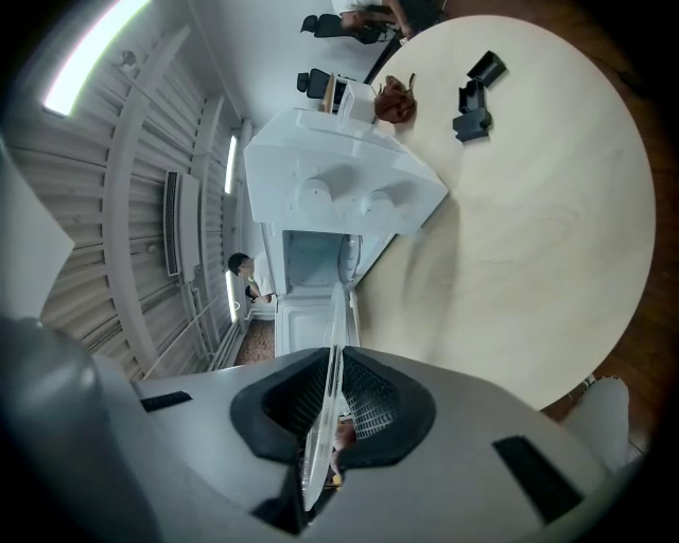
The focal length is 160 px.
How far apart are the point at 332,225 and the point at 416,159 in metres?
0.171

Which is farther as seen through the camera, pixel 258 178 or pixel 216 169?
pixel 216 169

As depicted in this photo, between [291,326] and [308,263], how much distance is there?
22.7cm

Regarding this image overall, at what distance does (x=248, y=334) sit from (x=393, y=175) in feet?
16.881

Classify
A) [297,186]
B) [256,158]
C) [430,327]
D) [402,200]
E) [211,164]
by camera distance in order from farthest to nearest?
[211,164], [430,327], [402,200], [297,186], [256,158]

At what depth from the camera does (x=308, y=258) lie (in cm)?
58.7

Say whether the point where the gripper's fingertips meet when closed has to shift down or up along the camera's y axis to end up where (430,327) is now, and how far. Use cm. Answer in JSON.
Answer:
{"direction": "down", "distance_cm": 4.0}

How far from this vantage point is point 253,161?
0.123 m

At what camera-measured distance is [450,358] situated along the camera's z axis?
0.181 m

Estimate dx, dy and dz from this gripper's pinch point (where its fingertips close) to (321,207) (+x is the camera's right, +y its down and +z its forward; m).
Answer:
(-0.009, -0.119, 0.058)

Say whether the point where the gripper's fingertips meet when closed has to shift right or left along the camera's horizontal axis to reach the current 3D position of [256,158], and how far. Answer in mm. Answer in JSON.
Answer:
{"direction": "left", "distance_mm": 67}

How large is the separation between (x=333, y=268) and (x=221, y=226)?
4401 millimetres

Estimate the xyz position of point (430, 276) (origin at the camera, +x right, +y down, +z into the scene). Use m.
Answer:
(0.149, 0.012, 0.234)

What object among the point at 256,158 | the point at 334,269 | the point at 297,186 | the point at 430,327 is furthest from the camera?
the point at 334,269

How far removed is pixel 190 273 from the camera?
2.040 metres

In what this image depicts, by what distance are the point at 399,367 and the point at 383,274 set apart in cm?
30.7

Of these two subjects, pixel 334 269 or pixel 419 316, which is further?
pixel 334 269

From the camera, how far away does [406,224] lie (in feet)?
0.741

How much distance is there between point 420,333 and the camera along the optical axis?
0.244m

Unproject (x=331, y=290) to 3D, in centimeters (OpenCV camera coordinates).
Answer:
(-1.7, 7.1, 52.7)

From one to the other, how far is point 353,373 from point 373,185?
0.582ft

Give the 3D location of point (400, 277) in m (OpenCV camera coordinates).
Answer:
(0.128, 0.017, 0.308)

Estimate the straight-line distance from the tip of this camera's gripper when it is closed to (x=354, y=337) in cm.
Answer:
40.5

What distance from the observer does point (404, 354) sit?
0.278 meters

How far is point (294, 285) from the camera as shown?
0.503 m

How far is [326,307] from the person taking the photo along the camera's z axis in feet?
1.652

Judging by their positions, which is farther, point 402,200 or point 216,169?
point 216,169
